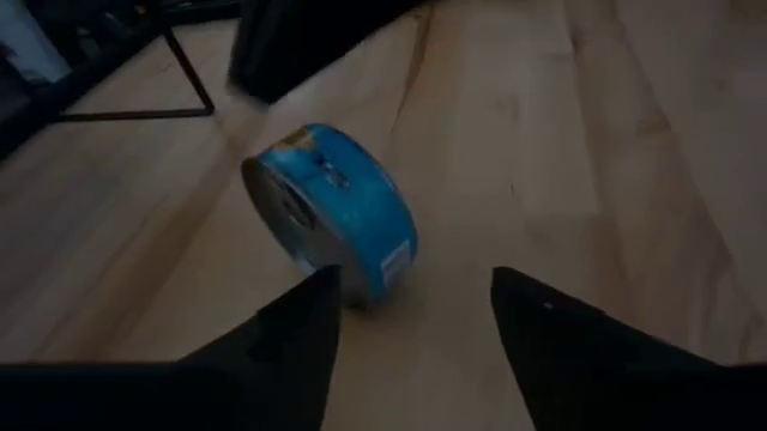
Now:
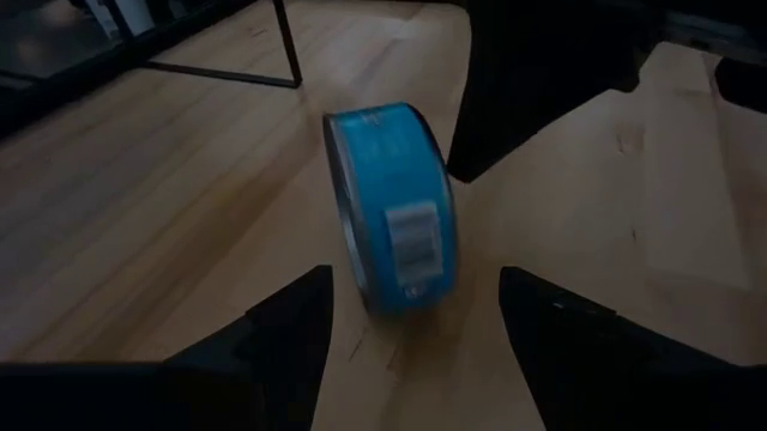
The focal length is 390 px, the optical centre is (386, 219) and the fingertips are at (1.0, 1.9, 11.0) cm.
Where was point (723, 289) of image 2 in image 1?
[580, 218]
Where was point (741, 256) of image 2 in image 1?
[593, 188]
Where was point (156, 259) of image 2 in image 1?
[101, 301]
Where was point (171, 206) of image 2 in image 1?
[108, 250]
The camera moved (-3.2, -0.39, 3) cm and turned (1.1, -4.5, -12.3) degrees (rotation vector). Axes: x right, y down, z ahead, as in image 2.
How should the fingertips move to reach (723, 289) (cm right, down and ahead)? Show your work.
Match in image 1: (580, 218)
Lens distortion: small
Corrected for the turn = (580, 218) rotated by (-1.1, 4.5, 12.3) degrees = (615, 272)
Shift in x = 615 - 723 = -108 px
Pixels from centre = 615 - 386 = 229 px
Depth = (focal length * move right - pixels from centre * move ahead) / shift = (390 * (-3.2) - 229 * 3) / (-108) = (-1248 - 687) / (-108) = -1935 / (-108) = 17.9 cm
Right of the camera: about 15.7 cm
Down from the camera: about 3.3 cm
From the fingertips = (right, down, depth) - fingertips = (15.7, 3.3, 17.9) - (1.0, 1.9, 11.0) = (14.7, 1.4, 6.9) cm
Between the fingers? no
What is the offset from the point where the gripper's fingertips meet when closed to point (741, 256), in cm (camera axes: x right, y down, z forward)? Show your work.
Match in image 1: (593, 188)
Lens distortion: small
Corrected for the turn = (593, 188) rotated by (-1.1, 4.5, 12.3) degrees = (635, 244)
Shift in x = 635 - 741 = -106 px
Pixels from centre = 635 - 386 = 249 px
Depth = (focal length * move right - pixels from centre * move ahead) / shift = (390 * (-3.2) - 249 * 3) / (-106) = (-1248 - 747) / (-106) = -1995 / (-106) = 18.8 cm
Right of the camera: about 17.4 cm
Down from the camera: about 1.8 cm
From the fingertips = (right, down, depth) - fingertips = (17.4, 1.8, 18.8) - (1.0, 1.9, 11.0) = (16.4, -0.1, 7.8) cm
Between the fingers? no
